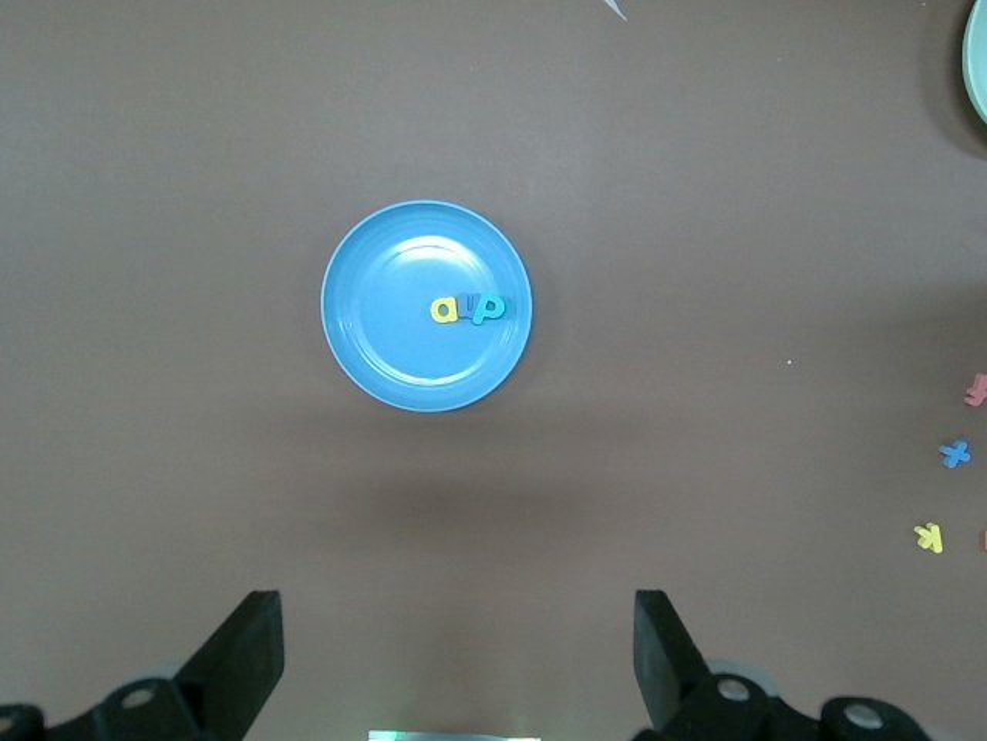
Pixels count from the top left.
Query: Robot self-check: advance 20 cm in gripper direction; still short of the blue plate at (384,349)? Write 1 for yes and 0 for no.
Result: 1
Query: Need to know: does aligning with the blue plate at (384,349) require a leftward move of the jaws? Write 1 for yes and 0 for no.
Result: 1
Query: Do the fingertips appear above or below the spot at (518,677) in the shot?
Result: above
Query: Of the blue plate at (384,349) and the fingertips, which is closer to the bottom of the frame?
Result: the fingertips
